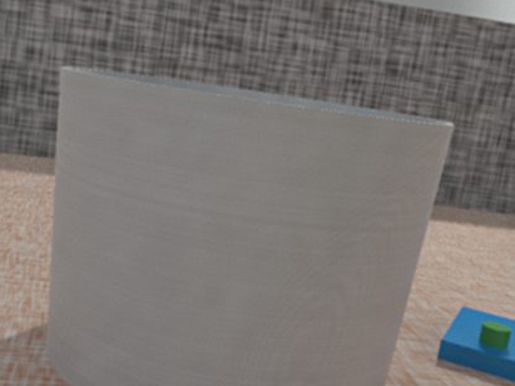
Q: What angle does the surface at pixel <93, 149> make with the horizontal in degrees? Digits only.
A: 87
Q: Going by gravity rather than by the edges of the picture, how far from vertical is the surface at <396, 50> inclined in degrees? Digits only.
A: 0
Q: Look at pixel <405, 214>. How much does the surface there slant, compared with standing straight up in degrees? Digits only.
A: 4
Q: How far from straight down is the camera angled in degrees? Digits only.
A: 81
